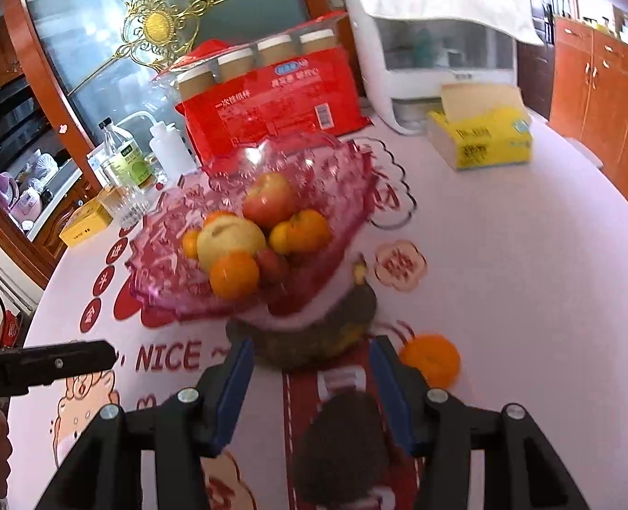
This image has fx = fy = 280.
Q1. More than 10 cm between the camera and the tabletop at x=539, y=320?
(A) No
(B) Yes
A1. (B)

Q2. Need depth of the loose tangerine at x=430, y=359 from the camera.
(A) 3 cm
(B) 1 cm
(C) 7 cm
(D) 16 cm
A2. (D)

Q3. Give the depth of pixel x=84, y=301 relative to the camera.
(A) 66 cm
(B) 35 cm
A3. (B)

